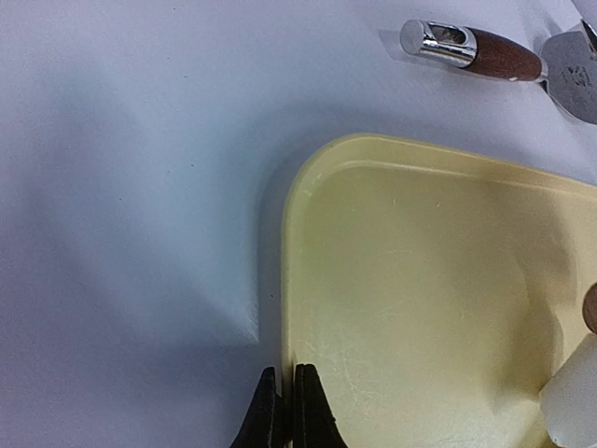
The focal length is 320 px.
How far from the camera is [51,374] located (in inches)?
3.18

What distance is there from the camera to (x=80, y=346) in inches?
3.37

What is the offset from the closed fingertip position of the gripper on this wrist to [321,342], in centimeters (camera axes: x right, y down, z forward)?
(1.0, -0.8, 1.2)

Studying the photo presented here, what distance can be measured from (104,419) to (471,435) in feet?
0.55

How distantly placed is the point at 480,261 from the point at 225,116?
5.07 inches

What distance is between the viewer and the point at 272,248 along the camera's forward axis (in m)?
0.11

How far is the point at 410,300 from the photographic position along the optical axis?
0.386 feet

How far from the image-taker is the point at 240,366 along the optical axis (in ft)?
0.33

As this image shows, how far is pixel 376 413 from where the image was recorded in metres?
0.11

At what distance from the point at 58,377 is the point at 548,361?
25.3 centimetres

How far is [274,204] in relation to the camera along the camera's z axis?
0.11 m

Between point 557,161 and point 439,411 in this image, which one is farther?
point 557,161

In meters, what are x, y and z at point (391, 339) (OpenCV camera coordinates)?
(0.039, 0.047, 0.114)

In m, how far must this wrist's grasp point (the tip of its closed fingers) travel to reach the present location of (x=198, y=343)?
0.03

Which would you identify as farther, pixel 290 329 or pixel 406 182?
pixel 406 182

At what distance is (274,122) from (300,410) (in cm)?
9.4

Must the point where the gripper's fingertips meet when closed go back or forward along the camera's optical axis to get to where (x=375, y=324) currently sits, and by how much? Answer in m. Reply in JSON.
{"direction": "forward", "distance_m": 0.019}

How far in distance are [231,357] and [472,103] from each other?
0.547 ft

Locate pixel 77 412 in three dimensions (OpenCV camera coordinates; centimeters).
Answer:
(-7.6, 6.9, 8.1)

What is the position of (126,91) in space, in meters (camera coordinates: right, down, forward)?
(-0.061, -0.047, 0.100)

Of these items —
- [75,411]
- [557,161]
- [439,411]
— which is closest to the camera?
[75,411]

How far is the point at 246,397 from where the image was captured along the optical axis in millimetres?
98

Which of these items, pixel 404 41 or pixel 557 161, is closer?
pixel 404 41

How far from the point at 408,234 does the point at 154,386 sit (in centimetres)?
11.0

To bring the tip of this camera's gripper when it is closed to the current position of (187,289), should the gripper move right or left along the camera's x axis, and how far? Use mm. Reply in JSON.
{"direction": "left", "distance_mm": 34}

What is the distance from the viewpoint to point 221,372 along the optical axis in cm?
9.7

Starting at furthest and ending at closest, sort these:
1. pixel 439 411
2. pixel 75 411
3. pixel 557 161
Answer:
pixel 557 161
pixel 439 411
pixel 75 411
